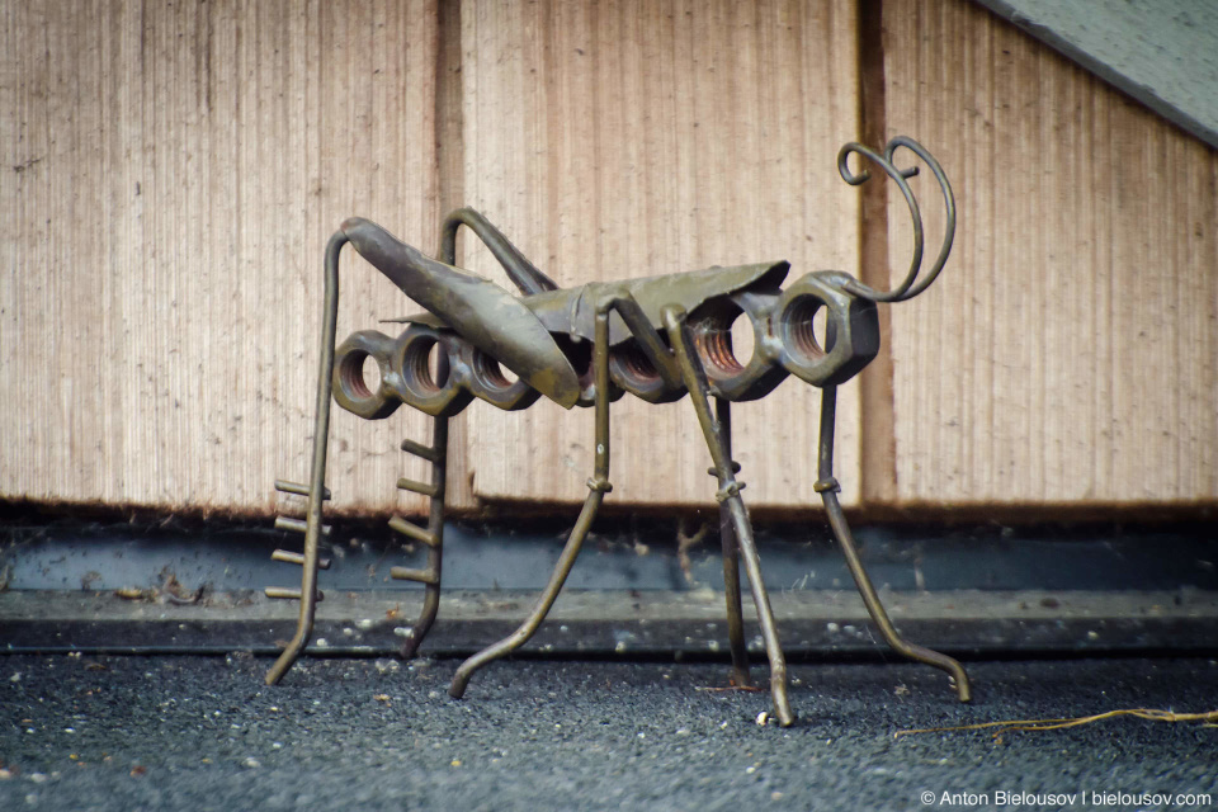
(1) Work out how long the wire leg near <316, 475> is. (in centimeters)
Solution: 13.3 centimeters
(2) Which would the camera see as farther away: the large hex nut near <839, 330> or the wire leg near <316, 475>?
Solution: the wire leg
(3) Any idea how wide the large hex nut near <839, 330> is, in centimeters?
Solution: 2.7 centimeters
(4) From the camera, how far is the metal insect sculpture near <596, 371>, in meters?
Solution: 0.370 meters
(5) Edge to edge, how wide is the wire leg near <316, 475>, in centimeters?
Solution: 0.3 centimeters
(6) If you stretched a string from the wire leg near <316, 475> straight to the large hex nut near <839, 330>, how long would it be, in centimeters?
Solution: 16.3 centimeters
